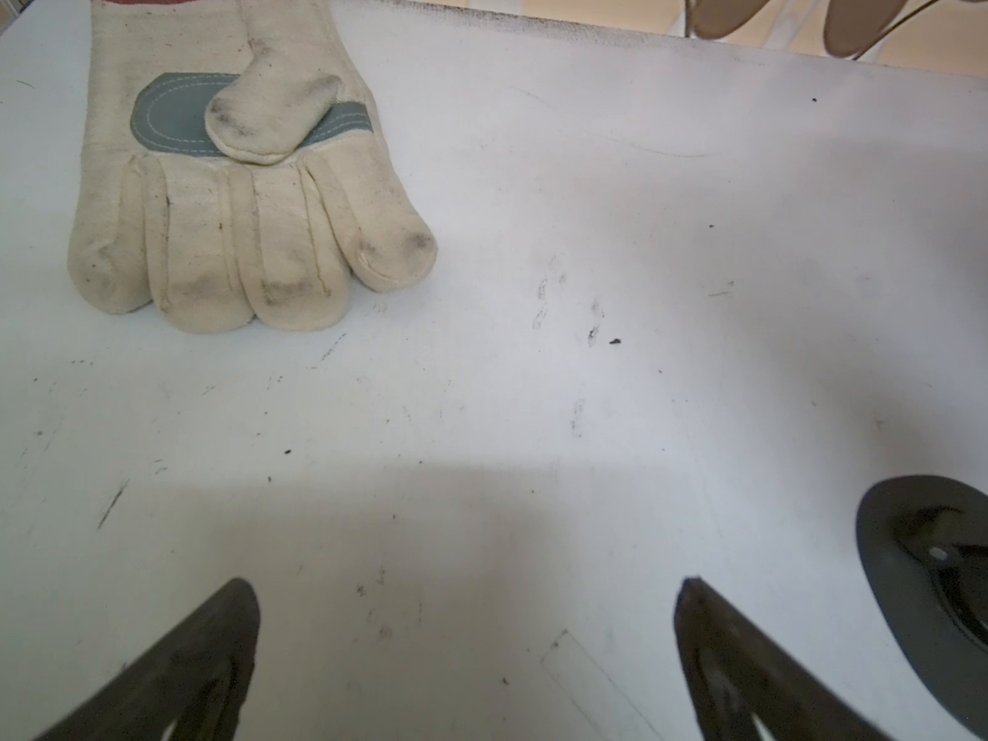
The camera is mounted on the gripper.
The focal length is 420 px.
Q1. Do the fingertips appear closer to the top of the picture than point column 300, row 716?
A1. Yes.

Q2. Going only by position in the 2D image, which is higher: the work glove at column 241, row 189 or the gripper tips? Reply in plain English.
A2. In the 2D image, the work glove at column 241, row 189 appears higher than the gripper tips.

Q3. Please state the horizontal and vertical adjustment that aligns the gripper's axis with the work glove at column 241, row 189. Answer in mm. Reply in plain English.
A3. The in-plane displacement from the gripper axis to the work glove at column 241, row 189 amounts to 96mm left and 69mm up.

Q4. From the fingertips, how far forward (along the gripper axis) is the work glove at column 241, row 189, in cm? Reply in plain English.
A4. Along where the gripper points, the separation between its tips and the work glove at column 241, row 189 is 12.8cm.

